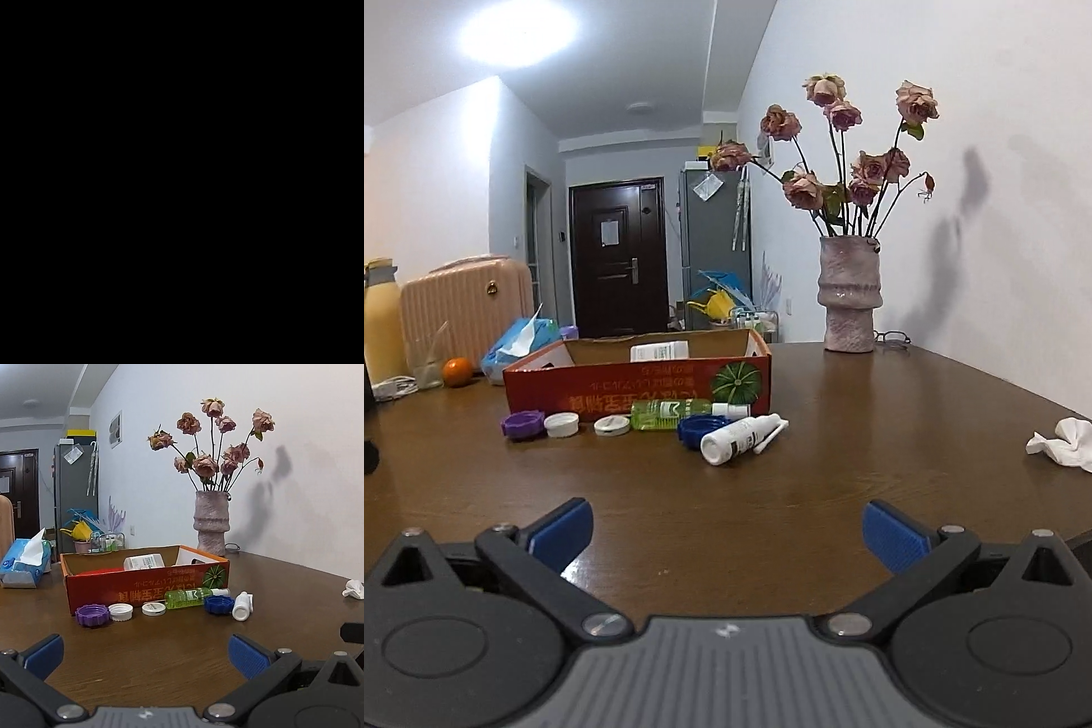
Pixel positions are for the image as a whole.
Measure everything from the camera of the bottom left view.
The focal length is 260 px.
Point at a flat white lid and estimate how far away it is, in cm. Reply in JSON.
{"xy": [154, 608], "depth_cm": 44.3}
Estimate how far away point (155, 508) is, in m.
1.811
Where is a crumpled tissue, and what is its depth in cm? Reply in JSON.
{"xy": [361, 590], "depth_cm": 48.0}
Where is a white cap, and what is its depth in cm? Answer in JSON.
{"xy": [121, 611], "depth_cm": 41.2}
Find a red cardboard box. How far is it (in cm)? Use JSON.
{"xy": [145, 589], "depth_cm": 46.1}
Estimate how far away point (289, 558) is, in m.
0.839
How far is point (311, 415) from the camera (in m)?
0.619
